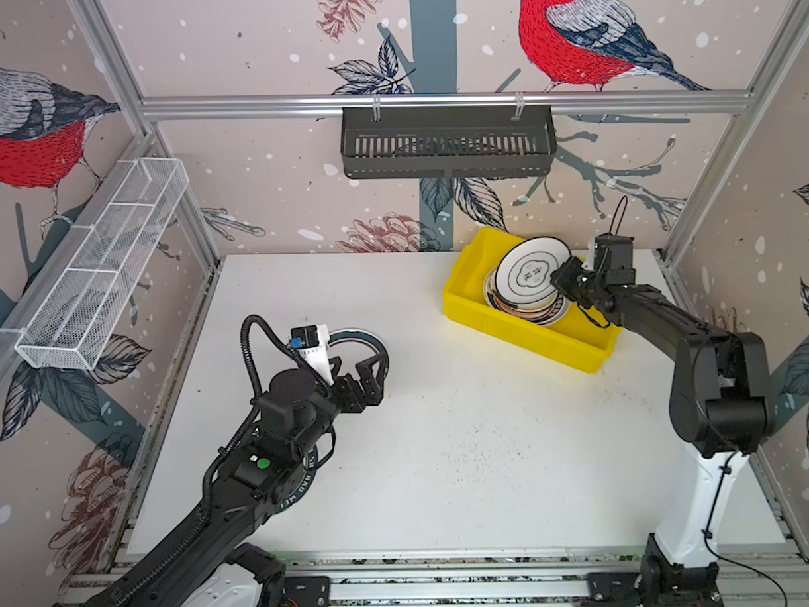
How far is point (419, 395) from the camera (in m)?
0.99
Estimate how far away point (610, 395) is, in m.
0.99
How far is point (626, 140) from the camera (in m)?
1.06
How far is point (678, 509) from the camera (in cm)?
62.6
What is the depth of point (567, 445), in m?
0.92
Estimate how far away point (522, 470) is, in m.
0.89
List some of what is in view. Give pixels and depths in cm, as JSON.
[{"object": "aluminium mounting rail", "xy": [455, 596], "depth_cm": 76.3}]
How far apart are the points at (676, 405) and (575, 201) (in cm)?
70.4
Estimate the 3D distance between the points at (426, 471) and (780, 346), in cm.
69.0
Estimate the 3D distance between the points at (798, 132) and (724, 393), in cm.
76.1
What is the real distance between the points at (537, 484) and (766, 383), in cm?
43.5
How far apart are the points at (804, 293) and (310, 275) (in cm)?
102.9
